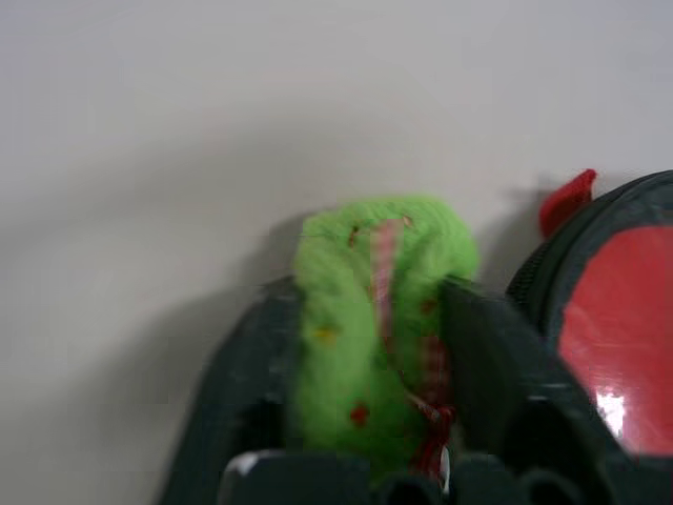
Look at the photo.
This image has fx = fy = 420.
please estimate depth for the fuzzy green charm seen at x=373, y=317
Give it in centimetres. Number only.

9

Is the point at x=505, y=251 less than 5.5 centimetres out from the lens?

Nope

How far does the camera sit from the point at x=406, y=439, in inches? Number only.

3

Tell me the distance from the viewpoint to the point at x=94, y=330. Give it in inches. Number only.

4

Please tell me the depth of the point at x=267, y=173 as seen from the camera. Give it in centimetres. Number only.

12

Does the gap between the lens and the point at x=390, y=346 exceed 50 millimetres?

Yep

